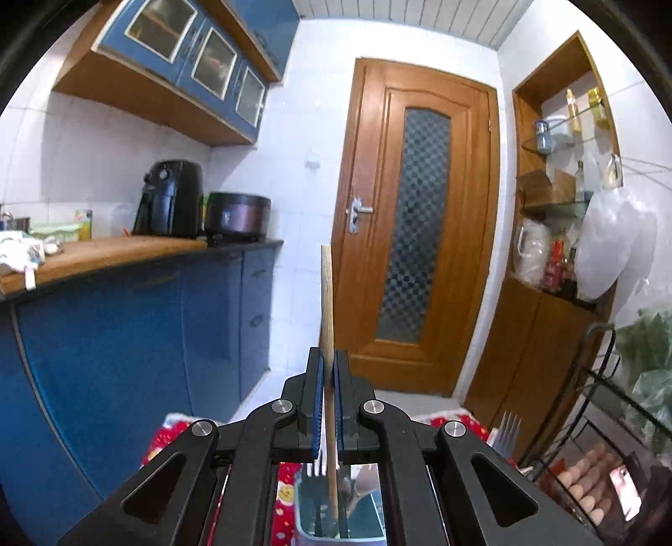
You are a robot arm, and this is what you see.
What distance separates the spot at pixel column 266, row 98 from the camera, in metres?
Depth: 1.182 metres.
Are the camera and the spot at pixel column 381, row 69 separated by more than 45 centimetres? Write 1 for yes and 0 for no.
1
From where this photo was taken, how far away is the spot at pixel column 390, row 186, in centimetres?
120.9 centimetres or so.
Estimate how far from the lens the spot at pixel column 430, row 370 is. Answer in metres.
The depth is 1.381 metres.
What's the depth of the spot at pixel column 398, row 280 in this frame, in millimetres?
Maybe 1313 millimetres.
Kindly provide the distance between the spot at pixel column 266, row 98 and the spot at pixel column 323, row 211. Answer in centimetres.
It's about 79.6 centimetres.
